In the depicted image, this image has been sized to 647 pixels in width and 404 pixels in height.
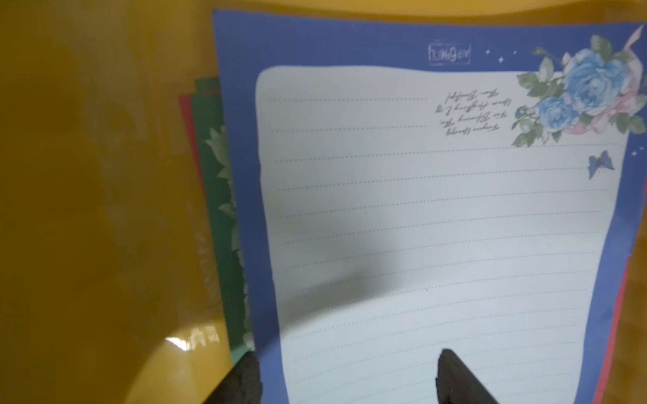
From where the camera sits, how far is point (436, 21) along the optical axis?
3.94 inches

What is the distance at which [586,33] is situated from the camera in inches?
3.81

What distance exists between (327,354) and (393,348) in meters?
0.029

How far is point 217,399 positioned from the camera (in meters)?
0.075

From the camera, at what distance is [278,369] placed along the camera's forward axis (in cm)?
11.4

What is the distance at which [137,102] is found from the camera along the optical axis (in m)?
0.094

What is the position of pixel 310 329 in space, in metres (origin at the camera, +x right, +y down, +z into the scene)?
(-0.005, 0.048, 0.113)

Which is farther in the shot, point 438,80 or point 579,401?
point 579,401

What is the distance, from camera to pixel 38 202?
3.18 inches

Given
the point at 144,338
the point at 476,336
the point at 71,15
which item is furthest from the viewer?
the point at 476,336

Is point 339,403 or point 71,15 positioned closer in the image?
point 71,15

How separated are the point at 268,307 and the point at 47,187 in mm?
72

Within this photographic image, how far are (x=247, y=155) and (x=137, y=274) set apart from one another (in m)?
0.053

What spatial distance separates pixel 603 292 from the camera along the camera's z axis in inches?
4.82

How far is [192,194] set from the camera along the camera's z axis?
0.100m

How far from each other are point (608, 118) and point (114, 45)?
17.8 cm

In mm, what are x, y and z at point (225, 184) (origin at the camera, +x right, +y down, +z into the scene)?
(-33, -5, 98)

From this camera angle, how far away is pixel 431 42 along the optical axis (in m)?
0.096

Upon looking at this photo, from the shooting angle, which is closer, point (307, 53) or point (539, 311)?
point (307, 53)

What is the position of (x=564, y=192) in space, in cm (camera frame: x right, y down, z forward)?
(10.5, -0.4, 11.2)

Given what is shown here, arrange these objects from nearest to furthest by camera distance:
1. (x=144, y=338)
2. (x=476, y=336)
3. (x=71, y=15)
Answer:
(x=71, y=15) < (x=144, y=338) < (x=476, y=336)

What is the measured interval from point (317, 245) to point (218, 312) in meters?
0.044

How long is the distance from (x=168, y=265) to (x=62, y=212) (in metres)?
0.031
